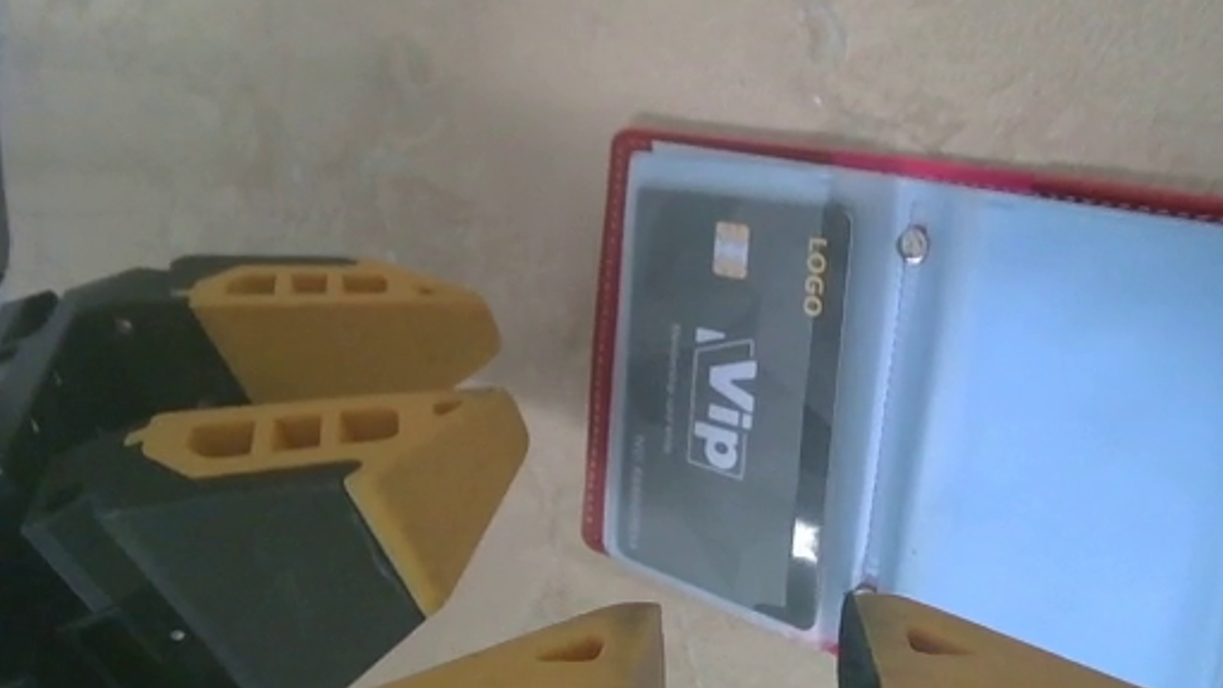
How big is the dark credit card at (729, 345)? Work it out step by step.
Real span ~ 8.7 cm
Edge pixels: (709, 590), (742, 200)
Span in pixels = sqrt((742 - 709)**2 + (590 - 200)**2) = 391 px
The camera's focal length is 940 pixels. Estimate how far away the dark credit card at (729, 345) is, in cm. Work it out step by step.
Distance = focal length * real span / span in pixels = 940 * 8.7 / 391 = 20.9 cm
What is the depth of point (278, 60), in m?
0.328
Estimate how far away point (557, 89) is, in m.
0.241
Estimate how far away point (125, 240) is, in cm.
42.8
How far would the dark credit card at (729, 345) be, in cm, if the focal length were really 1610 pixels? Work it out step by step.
Distance = focal length * real span / span in pixels = 1610 * 8.7 / 391 = 35.8 cm
